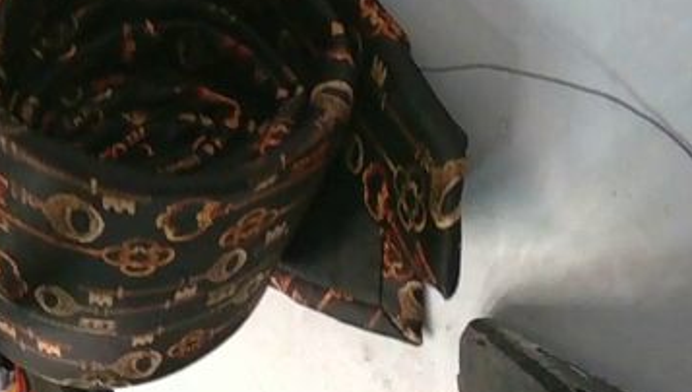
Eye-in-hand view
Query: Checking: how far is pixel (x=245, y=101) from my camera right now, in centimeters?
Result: Around 17.0 centimeters
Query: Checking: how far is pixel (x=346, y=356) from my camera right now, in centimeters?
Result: Around 19.0 centimeters
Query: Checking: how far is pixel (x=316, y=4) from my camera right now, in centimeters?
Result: Around 14.6 centimeters
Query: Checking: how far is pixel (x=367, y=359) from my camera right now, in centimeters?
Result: Around 18.3 centimeters
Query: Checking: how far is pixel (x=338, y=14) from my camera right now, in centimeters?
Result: Around 14.5 centimeters
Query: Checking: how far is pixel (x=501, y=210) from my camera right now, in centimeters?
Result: Around 14.3 centimeters
